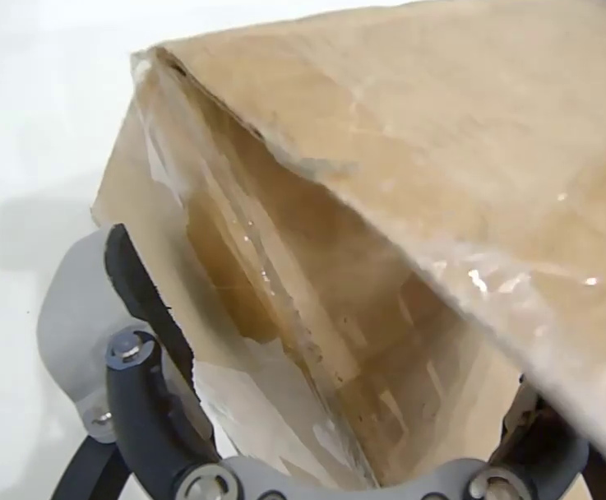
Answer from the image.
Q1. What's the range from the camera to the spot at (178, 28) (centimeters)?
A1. 25.6 cm

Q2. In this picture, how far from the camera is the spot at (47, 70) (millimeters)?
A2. 216 mm

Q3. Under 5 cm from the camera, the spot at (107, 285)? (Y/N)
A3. N

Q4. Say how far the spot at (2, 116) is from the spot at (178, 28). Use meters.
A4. 0.115 m

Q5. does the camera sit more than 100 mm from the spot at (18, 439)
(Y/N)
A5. Y

